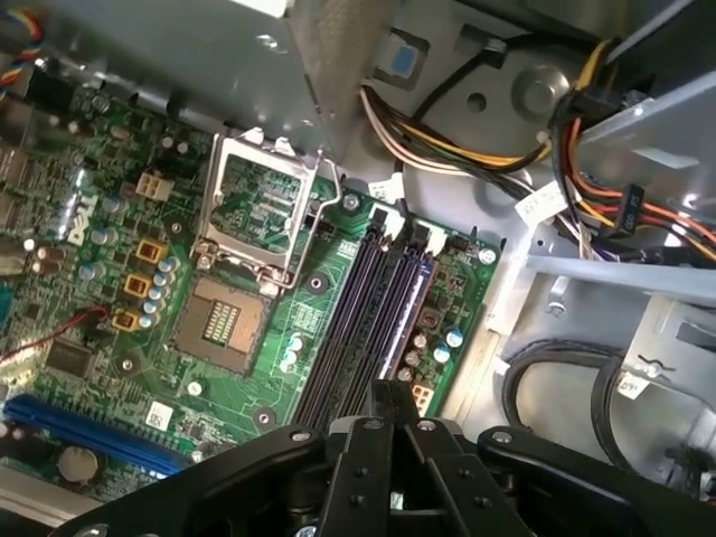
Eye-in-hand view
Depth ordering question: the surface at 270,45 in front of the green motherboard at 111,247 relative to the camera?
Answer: yep
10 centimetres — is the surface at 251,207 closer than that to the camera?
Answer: nope
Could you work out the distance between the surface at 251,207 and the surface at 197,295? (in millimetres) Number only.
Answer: 51
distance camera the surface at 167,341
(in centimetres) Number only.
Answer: 22.2
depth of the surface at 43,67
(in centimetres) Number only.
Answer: 19.0
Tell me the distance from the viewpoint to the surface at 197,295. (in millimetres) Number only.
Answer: 218
